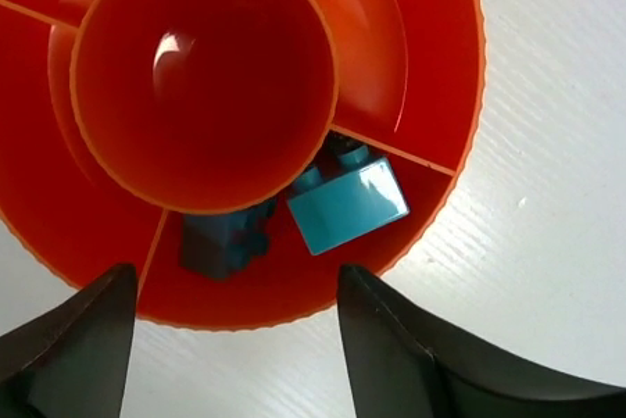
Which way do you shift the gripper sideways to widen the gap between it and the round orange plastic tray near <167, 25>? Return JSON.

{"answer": "right"}

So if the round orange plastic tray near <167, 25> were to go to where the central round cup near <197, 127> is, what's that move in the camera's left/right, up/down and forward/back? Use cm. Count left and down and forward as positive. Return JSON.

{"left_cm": -0.8, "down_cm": 2.9, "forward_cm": 1.8}

